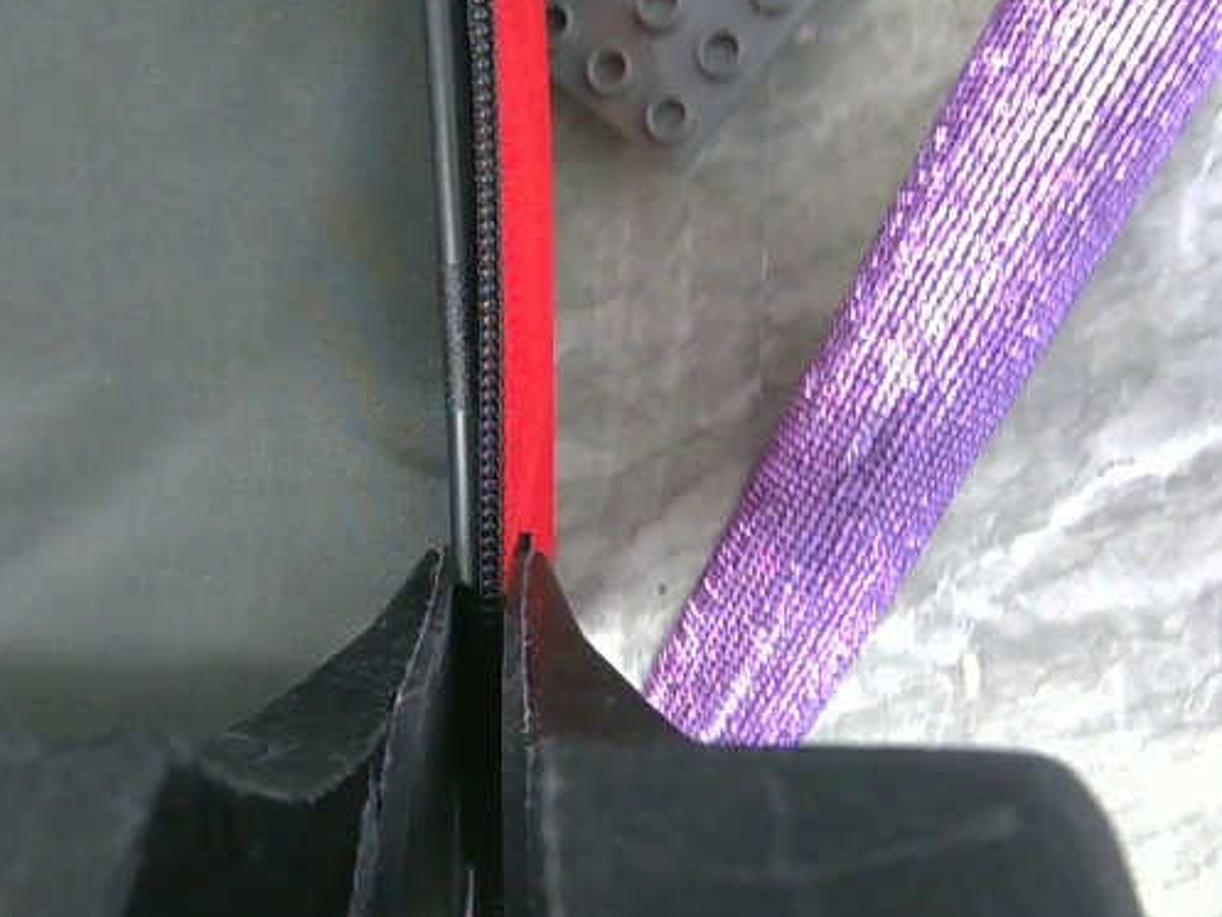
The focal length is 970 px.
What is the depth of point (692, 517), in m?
0.237
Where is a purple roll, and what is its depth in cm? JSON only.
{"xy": [1112, 28], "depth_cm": 17.0}
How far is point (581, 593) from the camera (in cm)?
24.5
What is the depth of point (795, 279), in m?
0.224
